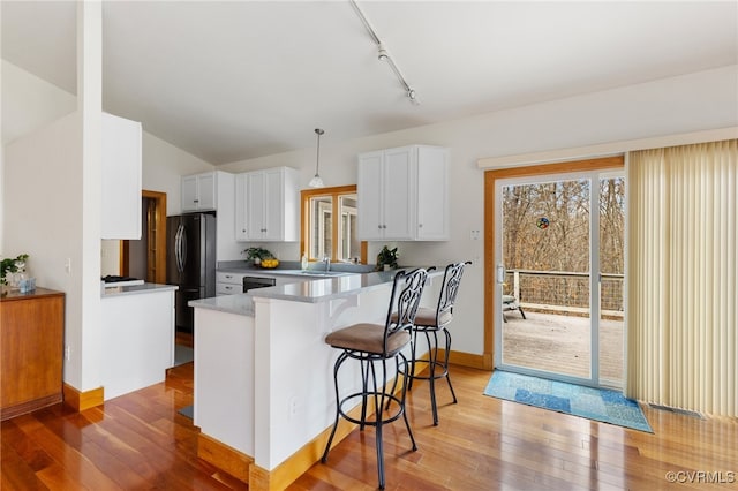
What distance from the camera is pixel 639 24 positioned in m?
2.25

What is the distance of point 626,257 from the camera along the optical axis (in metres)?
2.88

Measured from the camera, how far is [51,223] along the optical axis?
289 cm

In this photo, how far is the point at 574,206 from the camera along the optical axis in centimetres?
321

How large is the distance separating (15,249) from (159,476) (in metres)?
3.09

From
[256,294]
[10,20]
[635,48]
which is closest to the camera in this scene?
[256,294]

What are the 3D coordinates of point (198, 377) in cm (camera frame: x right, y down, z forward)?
(-102, 79, 200)

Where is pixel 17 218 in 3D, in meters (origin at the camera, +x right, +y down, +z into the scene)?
(-3.48, -0.27, 3.31)

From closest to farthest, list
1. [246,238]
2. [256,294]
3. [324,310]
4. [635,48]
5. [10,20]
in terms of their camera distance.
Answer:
[256,294] → [324,310] → [635,48] → [10,20] → [246,238]

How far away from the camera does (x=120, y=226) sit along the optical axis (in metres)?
2.96

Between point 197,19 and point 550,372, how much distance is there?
4.42 m

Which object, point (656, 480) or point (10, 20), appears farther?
point (10, 20)

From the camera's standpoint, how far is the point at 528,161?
3.21m

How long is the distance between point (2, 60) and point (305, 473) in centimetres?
495

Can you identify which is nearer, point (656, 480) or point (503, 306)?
point (656, 480)

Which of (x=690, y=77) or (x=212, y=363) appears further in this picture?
(x=690, y=77)

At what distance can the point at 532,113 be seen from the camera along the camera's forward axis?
3.25 metres

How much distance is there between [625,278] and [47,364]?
480 centimetres

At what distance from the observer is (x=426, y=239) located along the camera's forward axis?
3523mm

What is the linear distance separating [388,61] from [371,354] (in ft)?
7.62

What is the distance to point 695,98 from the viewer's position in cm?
265

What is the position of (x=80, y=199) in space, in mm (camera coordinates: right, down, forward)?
(-2218, -350, 2566)

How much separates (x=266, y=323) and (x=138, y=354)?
2.07 meters
